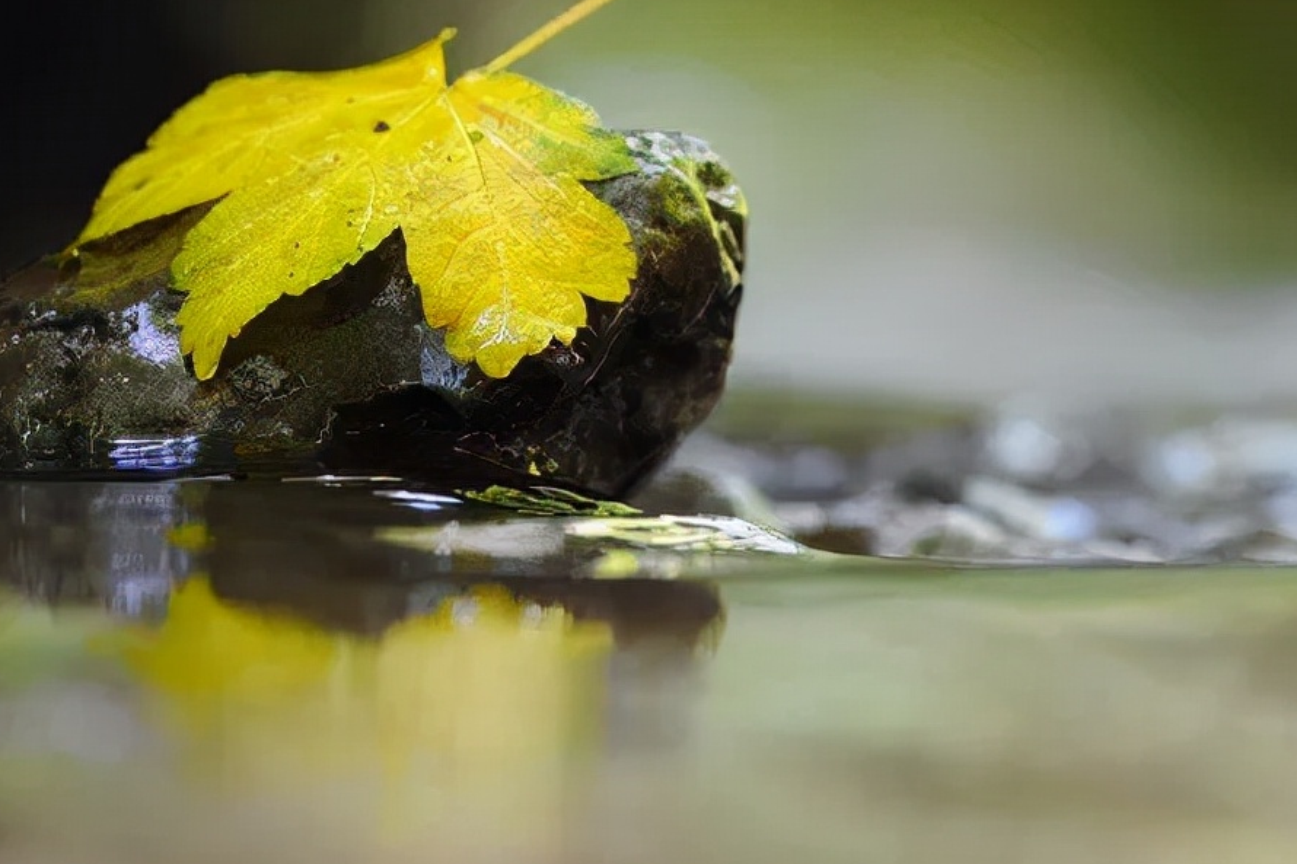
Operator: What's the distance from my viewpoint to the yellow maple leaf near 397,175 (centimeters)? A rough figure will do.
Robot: 20cm
